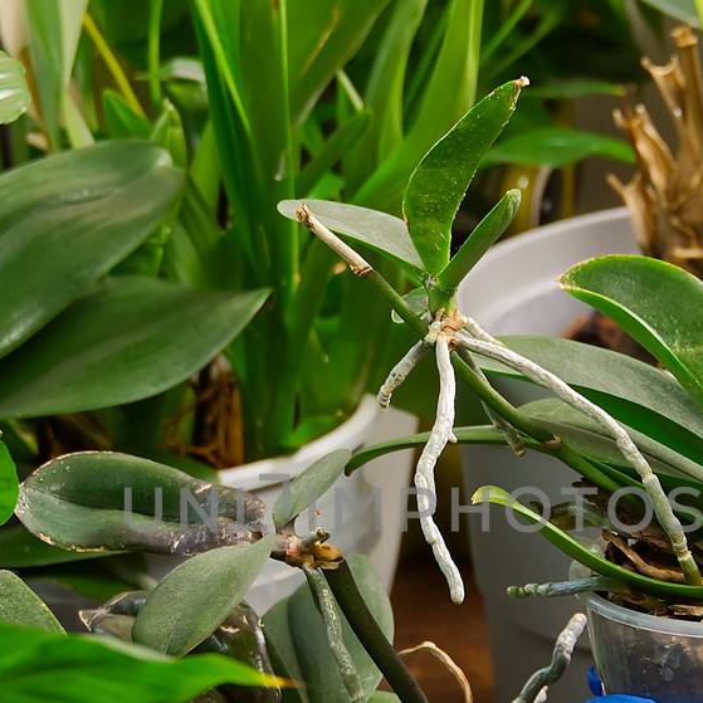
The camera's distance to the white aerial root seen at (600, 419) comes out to 677 mm.
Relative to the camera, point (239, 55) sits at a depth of 1045 mm.
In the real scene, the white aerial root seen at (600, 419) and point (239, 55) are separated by 435 mm, point to point.
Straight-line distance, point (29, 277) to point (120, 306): 68 mm.
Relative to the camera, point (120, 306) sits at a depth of 1066 mm.
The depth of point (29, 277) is 1008 mm.
